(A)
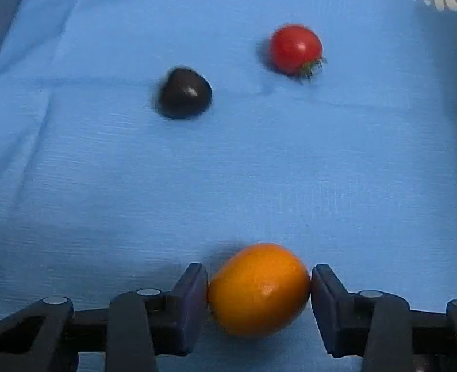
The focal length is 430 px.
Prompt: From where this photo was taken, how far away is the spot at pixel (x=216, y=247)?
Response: 199 millimeters

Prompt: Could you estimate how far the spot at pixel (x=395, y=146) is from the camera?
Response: 236 millimeters

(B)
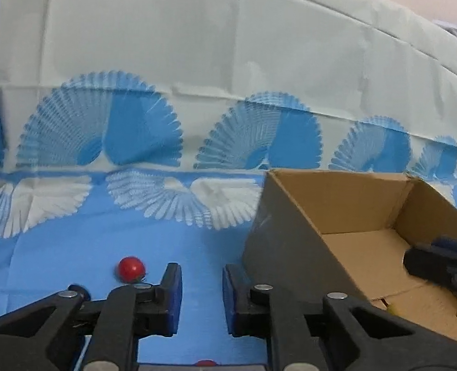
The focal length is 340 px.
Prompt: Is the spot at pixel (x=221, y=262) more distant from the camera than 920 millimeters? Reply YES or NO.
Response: NO

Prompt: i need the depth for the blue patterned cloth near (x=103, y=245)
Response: 415 millimeters

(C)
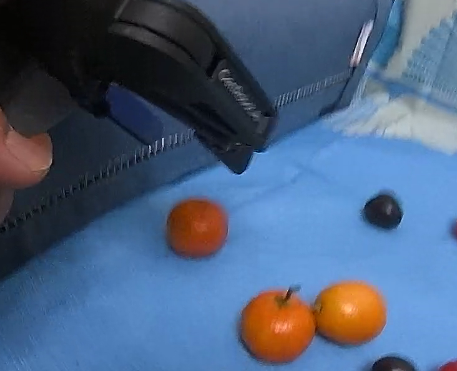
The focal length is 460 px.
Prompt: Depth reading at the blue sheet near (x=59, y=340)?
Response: 234 millimeters

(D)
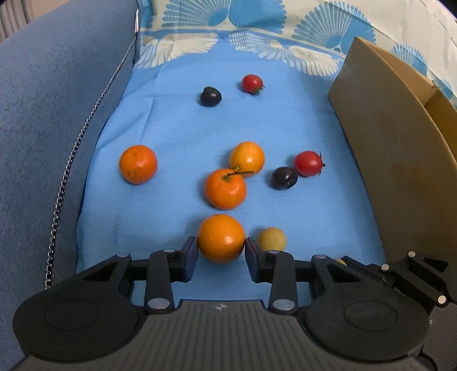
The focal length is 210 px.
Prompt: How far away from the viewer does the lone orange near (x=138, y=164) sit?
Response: 190 millimeters

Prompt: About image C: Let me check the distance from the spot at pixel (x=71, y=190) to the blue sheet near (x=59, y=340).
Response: 102 millimeters

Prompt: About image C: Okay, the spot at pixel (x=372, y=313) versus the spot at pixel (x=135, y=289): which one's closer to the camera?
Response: the spot at pixel (x=372, y=313)

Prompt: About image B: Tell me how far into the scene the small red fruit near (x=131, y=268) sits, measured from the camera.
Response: 371 millimeters

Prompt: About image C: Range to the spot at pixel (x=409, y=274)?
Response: 294 millimeters

